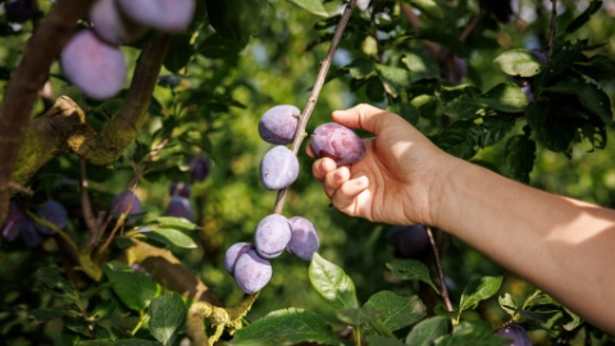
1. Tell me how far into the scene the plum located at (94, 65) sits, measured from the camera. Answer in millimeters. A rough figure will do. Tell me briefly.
It's roughly 646 mm from the lens.
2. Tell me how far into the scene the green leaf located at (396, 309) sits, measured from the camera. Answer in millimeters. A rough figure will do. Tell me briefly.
It's roughly 739 mm from the lens.
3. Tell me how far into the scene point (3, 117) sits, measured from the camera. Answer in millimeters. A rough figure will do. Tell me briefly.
It's roughly 609 mm from the lens.
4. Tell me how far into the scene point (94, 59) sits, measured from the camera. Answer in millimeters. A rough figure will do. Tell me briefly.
It's roughly 646 mm from the lens.
